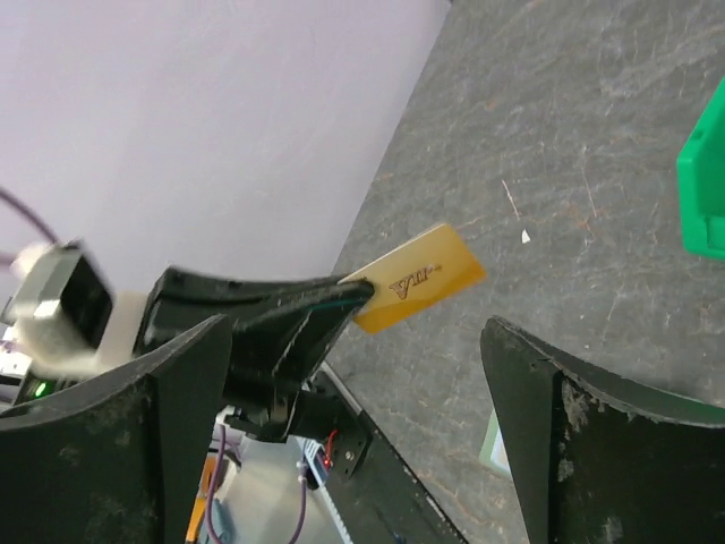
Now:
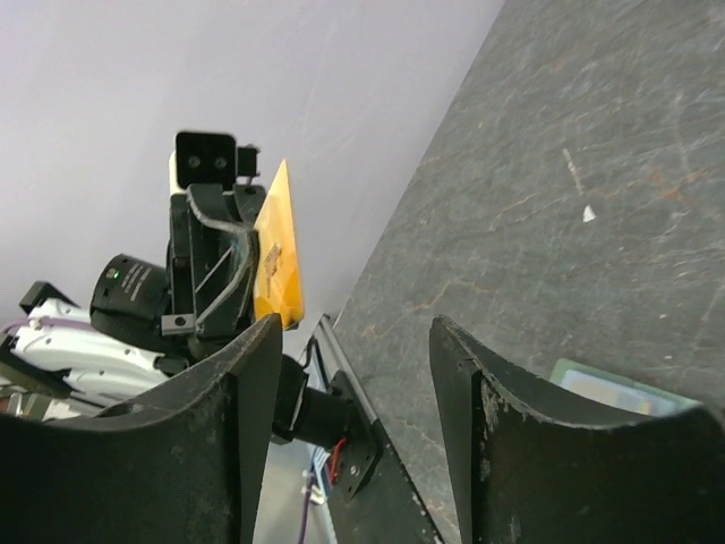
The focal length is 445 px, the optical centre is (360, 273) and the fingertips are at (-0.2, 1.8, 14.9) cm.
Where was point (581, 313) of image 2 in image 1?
[525, 315]
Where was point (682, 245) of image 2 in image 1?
[592, 264]
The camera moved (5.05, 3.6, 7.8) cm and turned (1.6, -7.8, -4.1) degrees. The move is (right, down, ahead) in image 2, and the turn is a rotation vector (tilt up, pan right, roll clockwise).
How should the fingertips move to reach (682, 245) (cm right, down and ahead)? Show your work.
In image 1: (592, 264)
Lens distortion: small
With the camera's turn undone = (592, 264) rotated by (-1.6, 7.8, 4.1) degrees = (675, 297)
Shift in y = 297 - 245 = 52 px
Pixels from centre = 297 - 273 = 24 px
Depth = (focal length * move down - pixels from centre * move ahead) / shift = (445 * 3.6 - 24 * 7.8) / 52 = (1602 - 187.2) / 52 = 1414.8 / 52 = 27.2 cm
Right of the camera ≈ 20.0 cm
Down from the camera ≈ -1.7 cm
Offset = (right, down, depth) - fingertips = (20.0, -1.7, 27.2) - (-0.2, 1.8, 14.9) = (20.2, -3.5, 12.3) cm
Between the fingers? no
